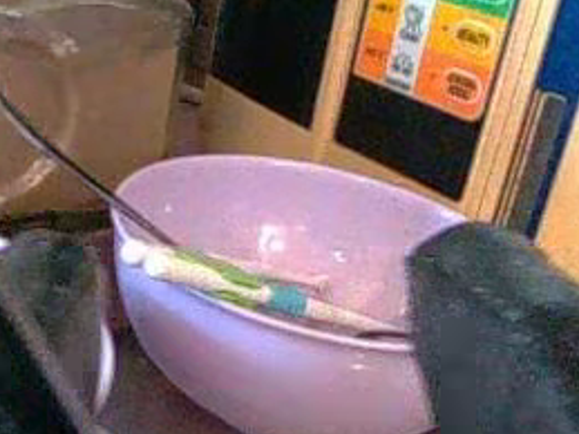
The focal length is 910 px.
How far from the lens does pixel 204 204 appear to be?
0.345 metres

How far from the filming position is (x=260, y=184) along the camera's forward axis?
359 mm

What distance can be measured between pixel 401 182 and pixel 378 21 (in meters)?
0.068

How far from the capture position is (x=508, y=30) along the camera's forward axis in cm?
33.6

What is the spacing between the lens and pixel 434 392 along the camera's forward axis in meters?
0.093

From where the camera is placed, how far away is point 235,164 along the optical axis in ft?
1.172

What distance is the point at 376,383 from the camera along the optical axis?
10.16 inches

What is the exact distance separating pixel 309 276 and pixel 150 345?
3.36 inches

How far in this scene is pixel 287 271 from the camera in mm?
343

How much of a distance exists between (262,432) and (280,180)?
0.122 metres

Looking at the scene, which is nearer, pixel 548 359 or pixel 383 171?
pixel 548 359

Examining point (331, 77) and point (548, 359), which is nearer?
point (548, 359)

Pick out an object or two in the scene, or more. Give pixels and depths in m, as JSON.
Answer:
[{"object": "smaller bowl", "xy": [285, 381], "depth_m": 0.253}]

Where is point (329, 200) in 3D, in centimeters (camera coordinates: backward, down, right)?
(-36.1, -0.7, 1.5)

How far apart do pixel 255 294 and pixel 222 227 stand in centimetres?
9.3

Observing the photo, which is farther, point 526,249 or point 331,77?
point 331,77

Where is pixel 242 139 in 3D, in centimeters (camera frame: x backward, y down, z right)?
(-45.0, -3.9, -2.4)

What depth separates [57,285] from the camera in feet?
0.296
